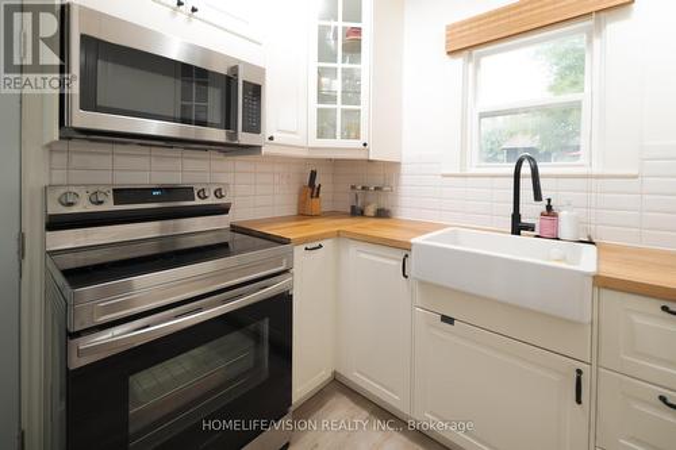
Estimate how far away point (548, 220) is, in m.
1.502
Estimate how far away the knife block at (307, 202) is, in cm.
228.7
